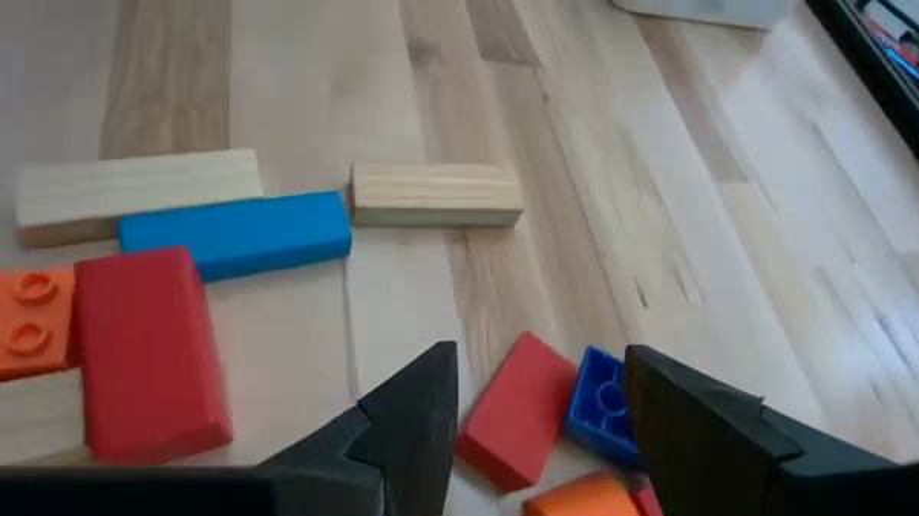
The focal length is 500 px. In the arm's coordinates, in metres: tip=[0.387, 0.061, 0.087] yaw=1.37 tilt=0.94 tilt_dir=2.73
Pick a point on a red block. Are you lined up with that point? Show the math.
Red block: at (520, 404)
Where the gripper would land if it went straight down: (474, 437)
Offset right in the picture ~ 0.018 m
Offset up in the picture ~ 0.014 m
Picture right, in the arm's axes = (cos(yaw), sin(yaw)) = (cos(1.37), sin(1.37)) = (0.199, 0.980)
Picture up, in the arm's axes = (-sin(yaw), cos(yaw)) = (-0.980, 0.199)
Move = offset right * picture right + offset up * picture up = 0.018 * (0.199, 0.980) + 0.014 * (-0.980, 0.199) = (-0.010, 0.020) m
Goal = tip + move = (0.387, 0.061) + (-0.010, 0.020) = (0.377, 0.081) m
Distance to move = sqrt((-0.010)**2 + 0.020**2) = 0.022 m
Lined up (within 0.02 m)? 0.022 >= 0.02, so no
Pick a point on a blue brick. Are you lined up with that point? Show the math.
Blue brick: at (605, 401)
Where the gripper would land if it went straight down: (474, 437)
Offset right in the picture ~ 0.052 m
Offset up in the picture ~ 0.018 m
Picture right, in the arm's axes = (cos(yaw), sin(yaw)) = (cos(1.37), sin(1.37)) = (0.199, 0.980)
Picture up, in the arm's axes = (-sin(yaw), cos(yaw)) = (-0.980, 0.199)
Move = offset right * picture right + offset up * picture up = 0.052 * (0.199, 0.980) + 0.018 * (-0.980, 0.199) = (-0.007, 0.055) m
Goal = tip + move = (0.387, 0.061) + (-0.007, 0.055) = (0.380, 0.116) m
Distance to move = sqrt((-0.007)**2 + 0.055**2) = 0.055 m
Lined up (within 0.02 m)? 0.055 >= 0.02, so no
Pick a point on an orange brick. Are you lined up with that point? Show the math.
Orange brick: at (590, 513)
Where the gripper would land if it went straight down: (474, 437)
Offset right in the picture ~ 0.042 m
Offset up in the picture ~ -0.021 m
Picture right, in the arm's axes = (cos(yaw), sin(yaw)) = (cos(1.37), sin(1.37)) = (0.199, 0.980)
Picture up, in the arm's axes = (-sin(yaw), cos(yaw)) = (-0.980, 0.199)
Move = offset right * picture right + offset up * picture up = 0.042 * (0.199, 0.980) + (-0.021) * (-0.980, 0.199) = (0.029, 0.037) m
Goal = tip + move = (0.387, 0.061) + (0.029, 0.037) = (0.416, 0.098) m
Distance to move = sqrt(0.029**2 + 0.037**2) = 0.047 m
Lined up (within 0.02 m)? 0.047 >= 0.02, so no
